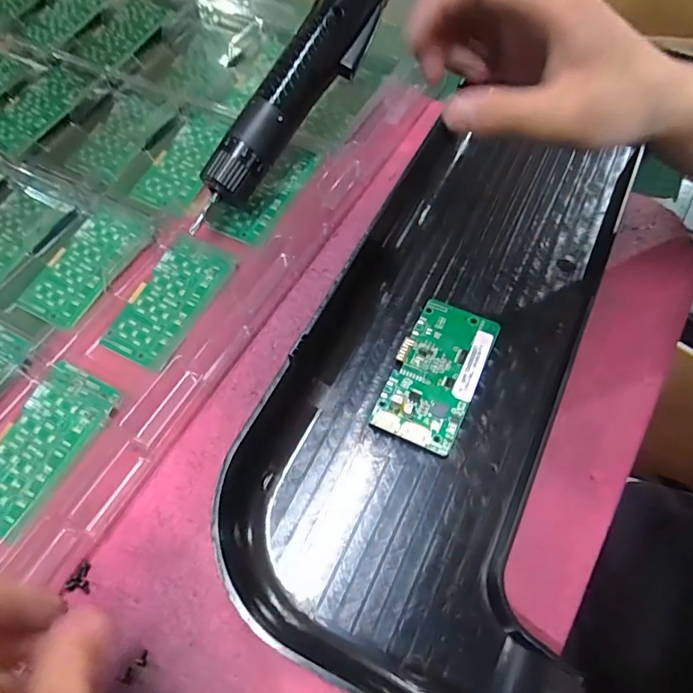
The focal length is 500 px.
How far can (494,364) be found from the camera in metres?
0.302

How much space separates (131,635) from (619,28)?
0.369m

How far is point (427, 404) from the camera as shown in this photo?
0.925 ft

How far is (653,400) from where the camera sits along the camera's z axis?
0.293m

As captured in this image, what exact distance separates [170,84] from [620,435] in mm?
444

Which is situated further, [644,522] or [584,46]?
[644,522]

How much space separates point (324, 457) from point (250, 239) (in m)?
0.171

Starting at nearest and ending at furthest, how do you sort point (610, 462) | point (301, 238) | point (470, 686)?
1. point (470, 686)
2. point (610, 462)
3. point (301, 238)

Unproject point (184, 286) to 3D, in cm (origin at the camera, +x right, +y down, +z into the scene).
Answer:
(-10.6, -3.8, 32.8)

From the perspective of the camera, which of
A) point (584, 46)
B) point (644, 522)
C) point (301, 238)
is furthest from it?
point (644, 522)

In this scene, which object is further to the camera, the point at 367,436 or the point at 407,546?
the point at 367,436

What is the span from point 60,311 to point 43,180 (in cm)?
11.9

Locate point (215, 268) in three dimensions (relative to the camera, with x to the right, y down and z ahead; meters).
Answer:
(-0.086, -0.050, 0.331)

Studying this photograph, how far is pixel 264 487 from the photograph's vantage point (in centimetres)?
26.1

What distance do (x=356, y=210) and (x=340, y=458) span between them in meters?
0.194

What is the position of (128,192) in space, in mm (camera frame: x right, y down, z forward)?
(-162, -113, 380)

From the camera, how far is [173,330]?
314 mm

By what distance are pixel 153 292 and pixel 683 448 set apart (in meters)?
0.619

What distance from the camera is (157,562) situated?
0.244 meters

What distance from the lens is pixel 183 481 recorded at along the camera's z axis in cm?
26.7

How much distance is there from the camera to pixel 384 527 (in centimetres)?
25.1

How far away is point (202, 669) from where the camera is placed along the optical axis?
21.8cm

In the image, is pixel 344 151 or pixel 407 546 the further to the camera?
pixel 344 151
